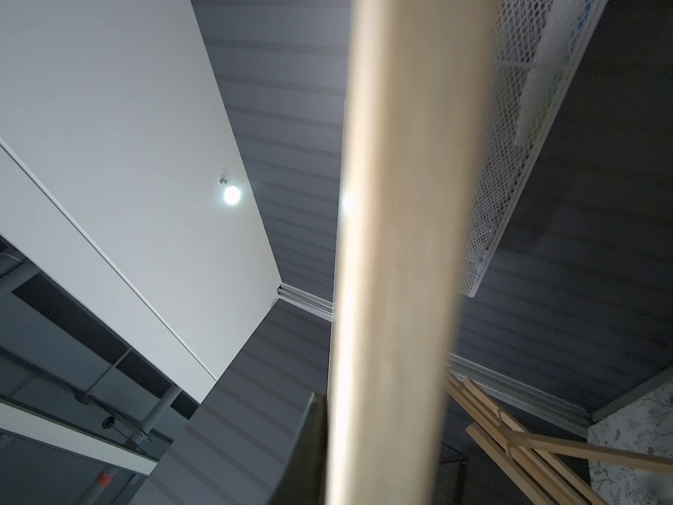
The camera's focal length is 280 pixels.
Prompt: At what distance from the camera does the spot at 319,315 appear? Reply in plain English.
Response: Looks like 0.94 m.

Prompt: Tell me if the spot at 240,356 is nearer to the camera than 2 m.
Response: yes

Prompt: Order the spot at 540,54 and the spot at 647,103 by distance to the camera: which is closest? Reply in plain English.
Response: Should be the spot at 540,54.

